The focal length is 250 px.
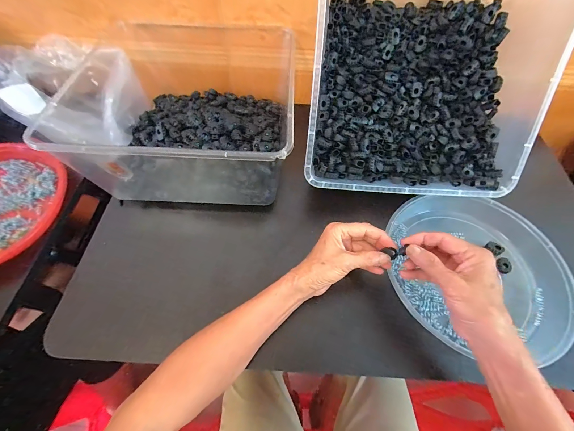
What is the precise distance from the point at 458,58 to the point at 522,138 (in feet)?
0.491

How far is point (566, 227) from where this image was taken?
455 mm

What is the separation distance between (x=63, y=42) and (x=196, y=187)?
0.381 meters

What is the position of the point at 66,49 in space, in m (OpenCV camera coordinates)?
(-0.399, -0.301, 0.461)

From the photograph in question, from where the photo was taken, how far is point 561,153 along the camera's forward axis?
610mm

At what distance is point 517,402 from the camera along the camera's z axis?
22.5cm

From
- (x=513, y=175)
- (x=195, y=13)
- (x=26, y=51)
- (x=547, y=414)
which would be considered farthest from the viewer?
(x=26, y=51)

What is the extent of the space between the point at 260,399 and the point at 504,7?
726 mm

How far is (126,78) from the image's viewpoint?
0.448m

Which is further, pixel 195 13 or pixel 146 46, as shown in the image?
pixel 146 46

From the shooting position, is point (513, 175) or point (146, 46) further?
point (146, 46)

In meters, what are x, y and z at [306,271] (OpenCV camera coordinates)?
(0.023, 0.065, 0.295)

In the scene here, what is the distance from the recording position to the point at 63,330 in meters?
0.311

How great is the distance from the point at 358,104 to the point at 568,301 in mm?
376

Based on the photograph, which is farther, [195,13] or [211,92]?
[211,92]

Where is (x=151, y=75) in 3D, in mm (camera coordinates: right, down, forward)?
(-268, -278, 504)

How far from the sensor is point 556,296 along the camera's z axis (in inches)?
13.13

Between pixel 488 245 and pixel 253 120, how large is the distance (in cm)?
42.4

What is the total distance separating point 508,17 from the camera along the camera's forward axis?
361 mm

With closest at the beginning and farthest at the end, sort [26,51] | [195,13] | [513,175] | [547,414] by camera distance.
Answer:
[547,414], [513,175], [195,13], [26,51]

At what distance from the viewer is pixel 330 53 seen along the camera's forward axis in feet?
1.225

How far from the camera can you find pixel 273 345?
322 millimetres

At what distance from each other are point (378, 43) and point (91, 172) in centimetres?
46.6
